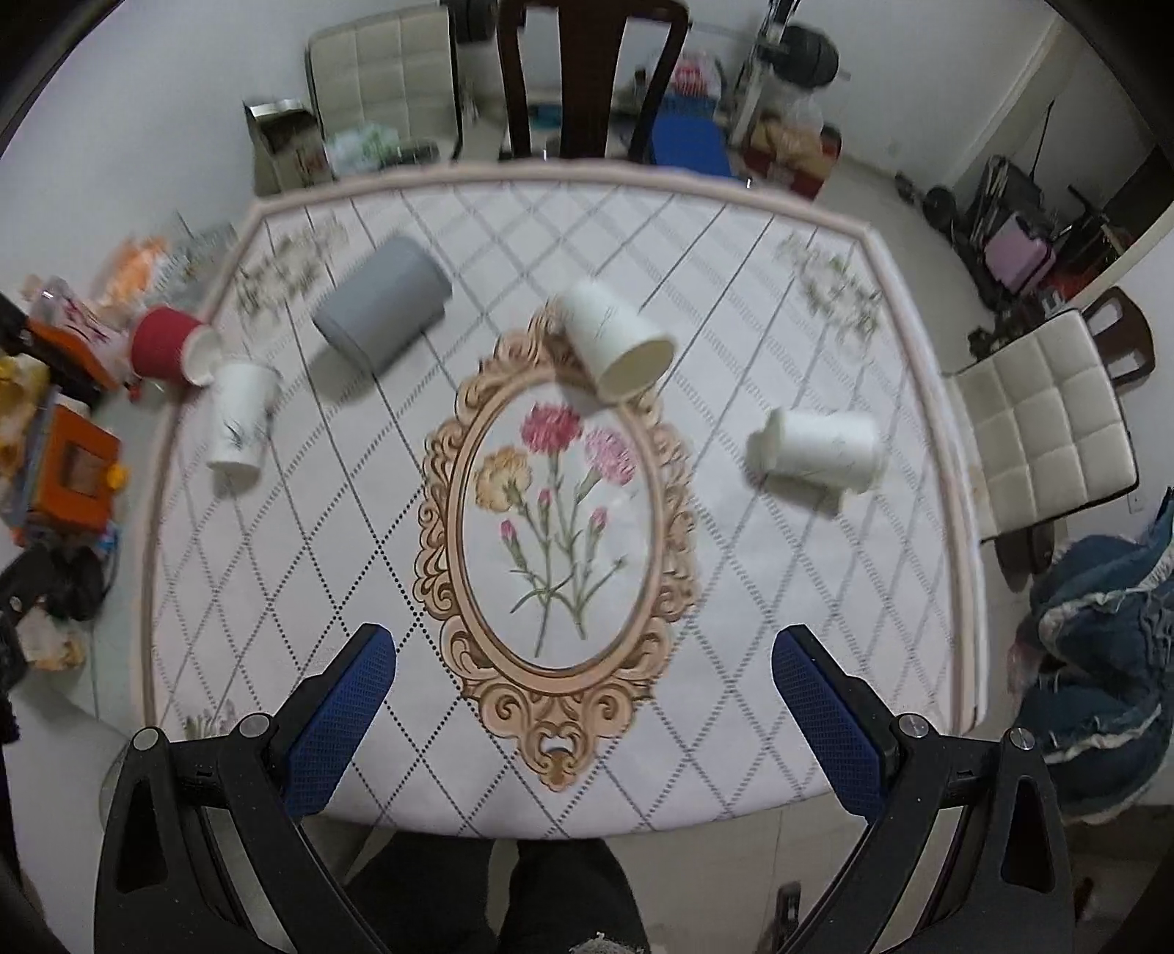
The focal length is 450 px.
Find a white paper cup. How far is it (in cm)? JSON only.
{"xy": [621, 349], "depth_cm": 30.9}
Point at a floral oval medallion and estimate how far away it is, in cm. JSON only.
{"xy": [556, 548], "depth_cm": 33.4}
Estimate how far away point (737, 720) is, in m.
0.31
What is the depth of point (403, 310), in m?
0.32
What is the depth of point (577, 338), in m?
0.34
